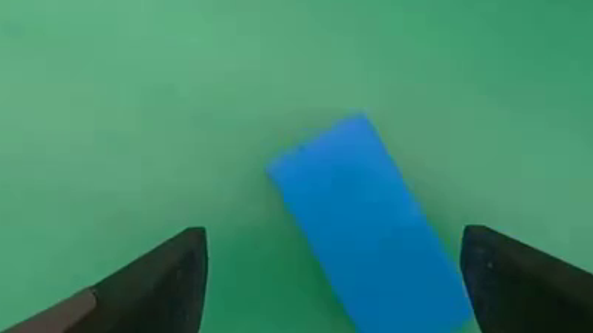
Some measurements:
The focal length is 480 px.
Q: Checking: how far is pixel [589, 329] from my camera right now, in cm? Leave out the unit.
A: 6.8
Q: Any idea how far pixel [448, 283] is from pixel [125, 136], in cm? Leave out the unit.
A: 9.6
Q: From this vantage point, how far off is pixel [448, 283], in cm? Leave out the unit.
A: 12.4
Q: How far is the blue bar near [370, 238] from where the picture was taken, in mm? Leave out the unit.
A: 125
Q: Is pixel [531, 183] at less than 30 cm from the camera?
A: Yes
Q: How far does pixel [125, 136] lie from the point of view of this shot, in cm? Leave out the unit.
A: 13.4
